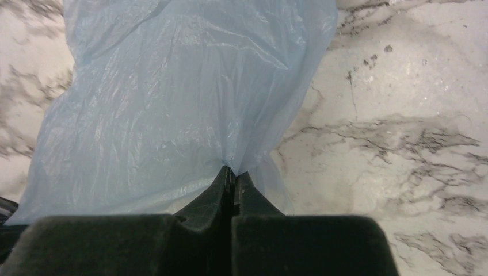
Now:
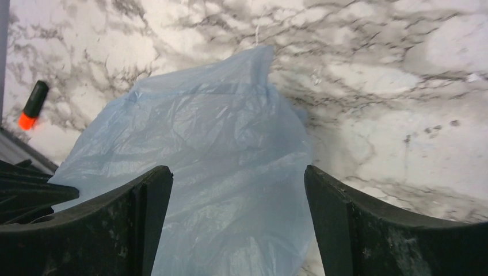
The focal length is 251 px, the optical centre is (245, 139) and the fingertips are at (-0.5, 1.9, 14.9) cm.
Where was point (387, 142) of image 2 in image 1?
[331, 84]
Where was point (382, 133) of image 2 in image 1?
[325, 75]
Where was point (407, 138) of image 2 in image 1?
[349, 74]
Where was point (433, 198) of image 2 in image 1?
[385, 128]
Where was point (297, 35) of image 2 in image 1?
out of view
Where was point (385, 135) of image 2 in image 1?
[328, 77]
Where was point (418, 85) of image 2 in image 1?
[347, 20]
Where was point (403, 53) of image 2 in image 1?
out of view
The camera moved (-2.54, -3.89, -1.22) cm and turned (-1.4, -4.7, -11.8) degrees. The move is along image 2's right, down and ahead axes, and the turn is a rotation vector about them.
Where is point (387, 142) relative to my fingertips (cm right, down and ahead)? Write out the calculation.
Same point in image 1: (331, 84)
Lens distortion: small
Without the rotation = (331, 84) rotated by (1.4, 4.7, 11.8) degrees = (366, 97)
Shift in y = 97 − 142 = -45 px
Pixels from centre = 97 − 139 = -42 px
Depth = (focal length × move down − pixels from centre × move ahead) ÷ shift = (251 × (-3.89) − (-42) × (-1.22)) ÷ (-45) = (-976.39 − 51.24) ÷ (-45) = -1027.63 ÷ (-45) = 22.8 cm
Right of the camera = (x − centre x) × depth ÷ focal length = (387 − 245) × 22.8 ÷ 251 = 12.9 cm
Down from the camera = (y − centre y) × depth ÷ focal length = (142 − 139) × 22.8 ÷ 251 = 0.3 cm
From the fingertips = (right, down, depth) − fingertips = (12.9, 0.3, 22.8) − (-0.5, 1.9, 14.9) = (13.4, -1.6, 7.9) cm
Between the fingers? no
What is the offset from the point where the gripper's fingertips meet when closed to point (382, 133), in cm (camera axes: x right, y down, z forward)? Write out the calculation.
Same point in image 1: (325, 75)
Lens distortion: small
Without the rotation = (325, 75) rotated by (1.4, 4.7, 11.8) degrees = (361, 87)
Shift in y = 87 − 133 = -46 px
Pixels from centre = 87 − 139 = -52 px
Depth = (focal length × move down − pixels from centre × move ahead) ÷ shift = (251 × (-3.89) − (-52) × (-1.22)) ÷ (-46) = (-976.39 − 63.44) ÷ (-46) = -1039.83 ÷ (-46) = 22.6 cm
Right of the camera ≈ 12.5 cm
Down from the camera ≈ -0.6 cm
From the fingertips = (right, down, depth) − fingertips = (12.5, -0.6, 22.6) − (-0.5, 1.9, 14.9) = (13.0, -2.5, 7.7) cm
Between the fingers? no
